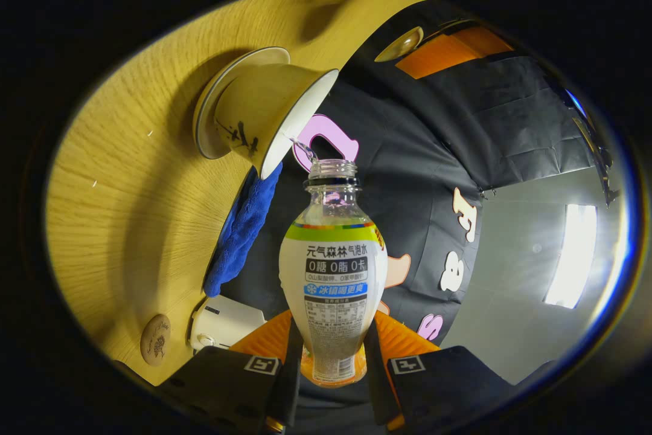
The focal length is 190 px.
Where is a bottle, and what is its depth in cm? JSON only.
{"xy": [333, 248], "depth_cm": 8.0}
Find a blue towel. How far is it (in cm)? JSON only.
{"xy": [245, 221], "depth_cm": 32.9}
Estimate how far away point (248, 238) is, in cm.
33.4
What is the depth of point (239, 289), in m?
0.544
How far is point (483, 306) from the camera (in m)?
1.036
